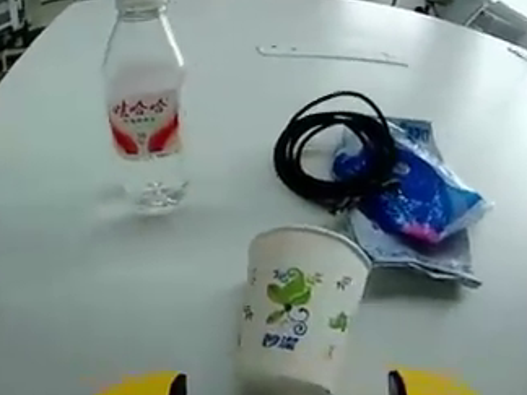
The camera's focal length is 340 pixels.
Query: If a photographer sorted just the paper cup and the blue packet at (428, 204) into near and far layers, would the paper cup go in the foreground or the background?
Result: the foreground
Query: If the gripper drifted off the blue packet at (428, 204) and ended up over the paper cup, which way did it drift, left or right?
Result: left
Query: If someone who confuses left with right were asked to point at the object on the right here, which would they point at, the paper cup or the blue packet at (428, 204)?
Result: the paper cup
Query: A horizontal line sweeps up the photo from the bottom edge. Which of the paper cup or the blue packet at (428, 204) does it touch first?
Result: the paper cup
